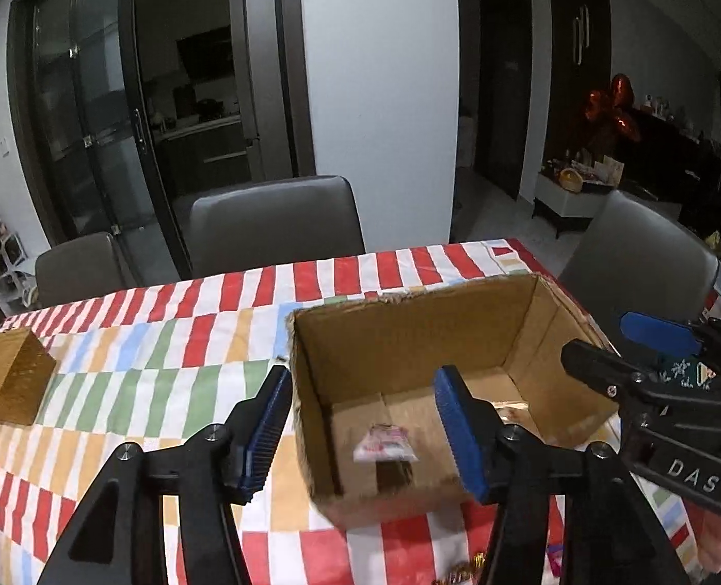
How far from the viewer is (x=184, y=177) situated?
287.0 cm

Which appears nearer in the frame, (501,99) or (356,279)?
(356,279)

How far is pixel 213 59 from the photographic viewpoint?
2.306 m

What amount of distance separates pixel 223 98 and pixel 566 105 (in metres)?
3.175

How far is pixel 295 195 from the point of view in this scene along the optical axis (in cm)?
63.4

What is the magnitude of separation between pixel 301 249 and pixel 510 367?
47.5 cm

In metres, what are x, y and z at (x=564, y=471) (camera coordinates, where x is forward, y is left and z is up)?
(0.065, -0.057, -0.050)

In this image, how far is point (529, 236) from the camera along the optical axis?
2052 millimetres

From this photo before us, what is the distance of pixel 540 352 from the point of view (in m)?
0.277

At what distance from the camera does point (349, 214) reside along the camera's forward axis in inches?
25.72

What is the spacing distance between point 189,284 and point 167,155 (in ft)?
10.167

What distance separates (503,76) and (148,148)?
9.573ft

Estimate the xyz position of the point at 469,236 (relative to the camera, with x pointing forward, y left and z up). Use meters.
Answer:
(2.058, -0.743, 0.384)

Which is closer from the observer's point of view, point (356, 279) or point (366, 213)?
point (356, 279)

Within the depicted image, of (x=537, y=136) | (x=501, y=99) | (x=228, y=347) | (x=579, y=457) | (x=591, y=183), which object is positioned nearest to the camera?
(x=579, y=457)

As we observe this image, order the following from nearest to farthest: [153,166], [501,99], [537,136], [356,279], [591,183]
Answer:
[356,279], [153,166], [591,183], [537,136], [501,99]

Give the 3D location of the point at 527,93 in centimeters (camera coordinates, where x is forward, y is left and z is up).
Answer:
(197.3, -137.3, 164.5)

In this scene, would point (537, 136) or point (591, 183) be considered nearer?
point (591, 183)

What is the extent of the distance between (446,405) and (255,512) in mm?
257

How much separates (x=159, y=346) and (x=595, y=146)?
2913 mm

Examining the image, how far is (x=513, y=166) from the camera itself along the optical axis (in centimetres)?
247.6

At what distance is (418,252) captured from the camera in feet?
1.904

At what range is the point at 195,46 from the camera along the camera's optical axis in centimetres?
214.7
